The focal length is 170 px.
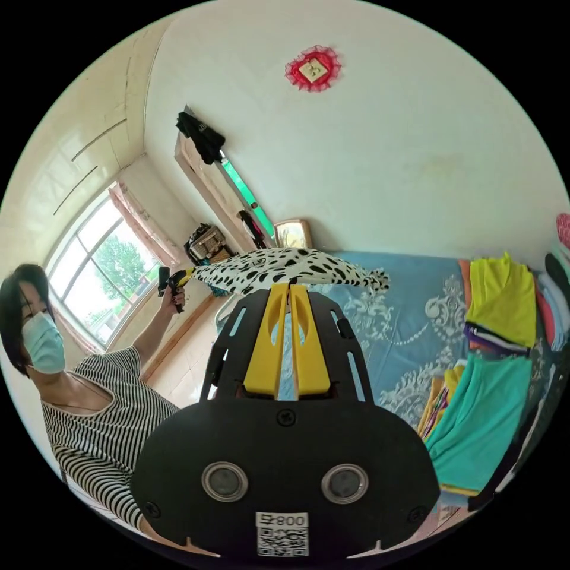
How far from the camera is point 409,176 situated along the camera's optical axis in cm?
52.0

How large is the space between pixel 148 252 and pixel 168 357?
226.1 cm

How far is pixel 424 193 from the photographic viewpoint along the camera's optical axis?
1.745 feet

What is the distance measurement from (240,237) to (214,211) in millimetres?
549

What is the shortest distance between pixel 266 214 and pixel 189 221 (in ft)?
7.63

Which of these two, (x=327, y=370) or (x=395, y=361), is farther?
(x=395, y=361)

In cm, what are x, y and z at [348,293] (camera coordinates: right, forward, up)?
(33.9, 88.8, -1.8)

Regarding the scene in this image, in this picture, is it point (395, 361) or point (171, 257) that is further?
point (171, 257)

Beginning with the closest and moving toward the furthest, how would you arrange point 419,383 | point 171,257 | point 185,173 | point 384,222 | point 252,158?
point 419,383, point 384,222, point 252,158, point 185,173, point 171,257

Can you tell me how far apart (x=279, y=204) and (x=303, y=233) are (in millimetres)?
332

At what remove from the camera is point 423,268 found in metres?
0.69

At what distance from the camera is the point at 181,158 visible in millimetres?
1573

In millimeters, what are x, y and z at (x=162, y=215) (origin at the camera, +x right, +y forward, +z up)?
(-2397, 2483, 1416)

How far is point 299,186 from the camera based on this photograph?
995 millimetres

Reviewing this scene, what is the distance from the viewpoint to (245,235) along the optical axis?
2219 millimetres

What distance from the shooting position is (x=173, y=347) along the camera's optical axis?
3.04 m

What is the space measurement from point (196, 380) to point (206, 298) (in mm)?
1729

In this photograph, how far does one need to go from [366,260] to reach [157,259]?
3.36m

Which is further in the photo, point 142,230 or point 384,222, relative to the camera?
point 142,230

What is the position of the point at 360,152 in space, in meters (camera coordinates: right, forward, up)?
(0.347, 0.592, 0.653)

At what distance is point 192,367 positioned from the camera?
2.33 meters

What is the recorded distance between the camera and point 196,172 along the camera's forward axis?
5.599 feet

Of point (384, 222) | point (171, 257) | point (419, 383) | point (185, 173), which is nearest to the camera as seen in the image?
point (419, 383)
